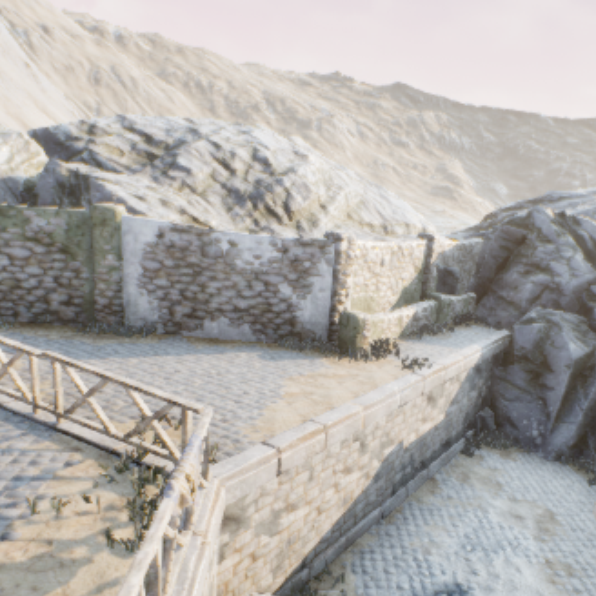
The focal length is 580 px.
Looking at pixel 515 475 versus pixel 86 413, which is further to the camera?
pixel 515 475

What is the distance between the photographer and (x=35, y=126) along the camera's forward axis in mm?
55857

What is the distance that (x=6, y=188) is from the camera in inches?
800

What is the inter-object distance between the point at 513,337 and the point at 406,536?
9.94 metres

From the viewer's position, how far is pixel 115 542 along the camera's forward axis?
7206 millimetres

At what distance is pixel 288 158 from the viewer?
27.9 meters

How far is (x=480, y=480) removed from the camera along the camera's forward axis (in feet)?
52.8

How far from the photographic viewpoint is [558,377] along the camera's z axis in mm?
18586

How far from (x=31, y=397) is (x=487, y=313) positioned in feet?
57.0

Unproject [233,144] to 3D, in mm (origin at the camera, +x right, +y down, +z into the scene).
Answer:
(-2470, -6314, 27650)

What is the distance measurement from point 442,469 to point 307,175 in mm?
14677

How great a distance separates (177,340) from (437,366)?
708 centimetres

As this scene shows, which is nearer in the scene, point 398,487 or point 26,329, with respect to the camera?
point 398,487

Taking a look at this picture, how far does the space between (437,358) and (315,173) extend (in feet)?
43.3

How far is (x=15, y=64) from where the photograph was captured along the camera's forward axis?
7744cm

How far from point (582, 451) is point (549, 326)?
14.9 ft

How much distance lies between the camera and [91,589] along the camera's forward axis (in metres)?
6.32

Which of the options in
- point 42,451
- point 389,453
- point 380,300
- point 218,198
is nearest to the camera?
point 42,451

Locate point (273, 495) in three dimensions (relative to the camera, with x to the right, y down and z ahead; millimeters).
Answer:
(-419, 3440, 9912)

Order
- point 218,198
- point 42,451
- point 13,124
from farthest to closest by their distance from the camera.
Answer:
1. point 13,124
2. point 218,198
3. point 42,451

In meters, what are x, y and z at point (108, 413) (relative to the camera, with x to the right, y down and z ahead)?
(-3.40, 2.20, 11.25)

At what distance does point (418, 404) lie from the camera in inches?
578

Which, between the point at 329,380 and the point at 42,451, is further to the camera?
the point at 329,380
